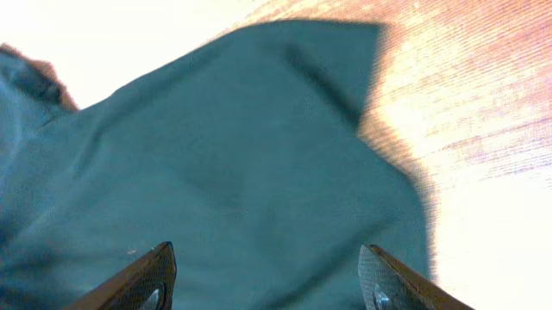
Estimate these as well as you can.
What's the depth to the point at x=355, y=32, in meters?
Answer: 0.207 meters
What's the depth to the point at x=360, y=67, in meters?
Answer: 0.208 meters
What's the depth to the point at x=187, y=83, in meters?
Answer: 0.258 meters
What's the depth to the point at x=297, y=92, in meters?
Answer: 0.226 meters
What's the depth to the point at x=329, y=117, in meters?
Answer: 0.219 meters
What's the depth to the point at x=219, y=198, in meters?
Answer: 0.259 meters
